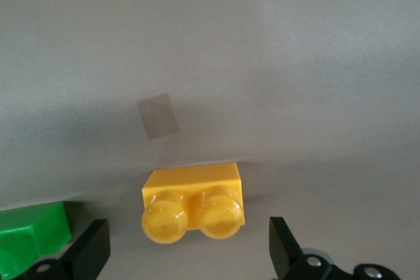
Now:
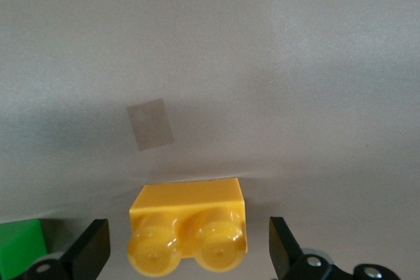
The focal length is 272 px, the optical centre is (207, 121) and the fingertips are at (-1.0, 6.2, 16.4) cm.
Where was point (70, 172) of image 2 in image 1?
[89, 160]
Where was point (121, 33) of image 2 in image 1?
[131, 36]
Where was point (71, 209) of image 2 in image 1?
[90, 192]
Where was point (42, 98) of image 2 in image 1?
[62, 95]
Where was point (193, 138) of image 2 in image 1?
[195, 128]
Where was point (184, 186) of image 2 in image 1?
[188, 169]
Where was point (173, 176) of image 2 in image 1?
[179, 161]
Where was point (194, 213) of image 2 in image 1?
[197, 191]
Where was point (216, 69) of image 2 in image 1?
[215, 66]
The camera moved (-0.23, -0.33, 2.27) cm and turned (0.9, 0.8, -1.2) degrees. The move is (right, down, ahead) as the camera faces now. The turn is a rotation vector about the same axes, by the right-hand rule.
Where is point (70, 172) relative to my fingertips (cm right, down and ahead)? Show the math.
Match in image 1: (89, 160)
Lens distortion: small
With the camera's turn undone = (89, 160) rotated by (-0.9, -0.8, 1.2) degrees = (83, 162)
Parallax in x = 83 - 70 = 13 px
Pixels from centre = 83 - 207 = -124 px
Depth = (focal length * move right - pixels from centre * move ahead) / parallax = (272 * (-0.23) - (-124) * 2.27) / 13 = (-62.56 - (-281.48)) / 13 = 218.92 / 13 = 16.8 cm
Right of the camera = (x - centre x) * depth / focal length = (70 - 207) * 16.8 / 272 = -8.5 cm
Down from the camera = (y - centre y) * depth / focal length = (172 - 121) * 16.8 / 272 = 3.2 cm
Offset = (right, down, depth) - fingertips = (-8.5, 3.2, 16.8) - (-1.0, 6.2, 16.4) = (-7.5, -3.0, 0.4) cm
Between the fingers? no
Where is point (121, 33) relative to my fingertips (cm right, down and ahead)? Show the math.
Match in image 1: (131, 36)
Lens distortion: small
With the camera's turn undone = (131, 36) rotated by (-0.9, -0.8, 1.2) degrees = (129, 39)
Parallax in x = 129 - 121 = 8 px, too small to triangulate
Depth by eye ~ 16.6 cm
Right of the camera = (x - centre x) * depth / focal length = (121 - 207) * 16.6 / 272 = -5.2 cm
Down from the camera = (y - centre y) * depth / focal length = (33 - 121) * 16.6 / 272 = -5.4 cm
Offset = (right, down, depth) - fingertips = (-5.2, -5.4, 16.6) - (-1.0, 6.2, 16.4) = (-4.2, -11.6, 0.2) cm
Between the fingers? no
